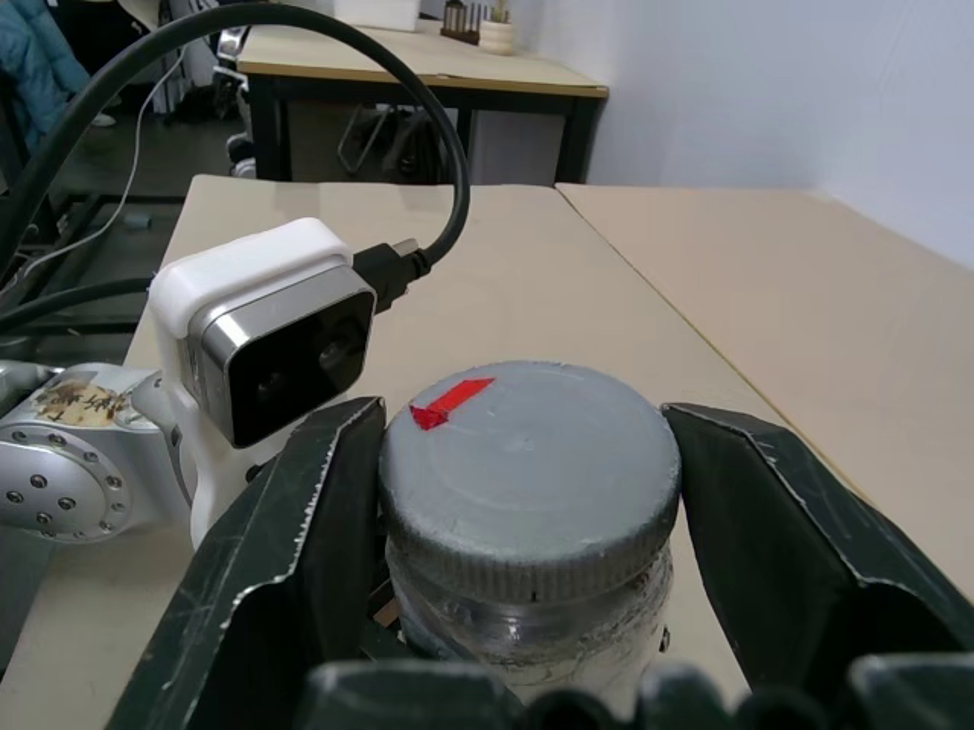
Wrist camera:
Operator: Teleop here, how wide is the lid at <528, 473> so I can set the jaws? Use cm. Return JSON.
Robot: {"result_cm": 4.2}
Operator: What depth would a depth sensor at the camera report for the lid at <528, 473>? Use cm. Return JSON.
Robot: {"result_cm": 8.5}
